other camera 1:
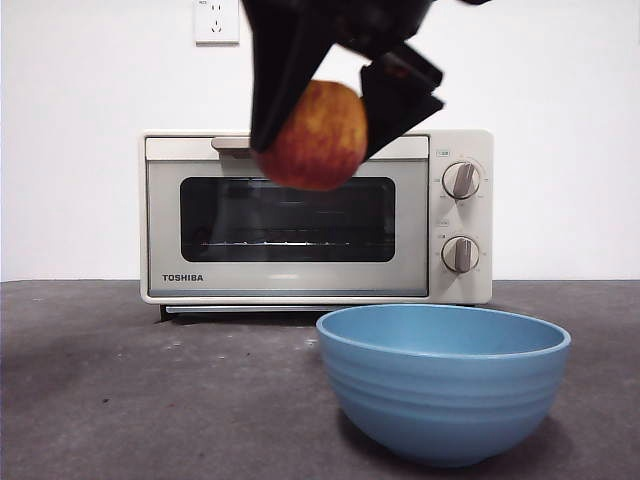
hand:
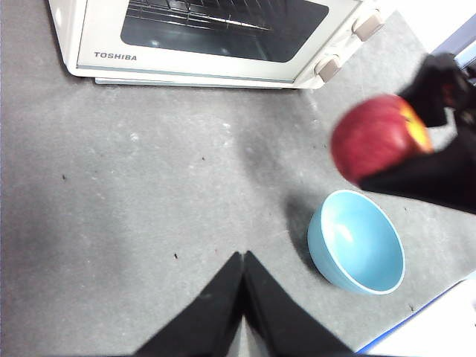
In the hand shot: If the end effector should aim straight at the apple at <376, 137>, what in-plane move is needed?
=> right 10 centimetres, then up 1 centimetre
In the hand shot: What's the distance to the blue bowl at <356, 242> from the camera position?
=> 43 centimetres
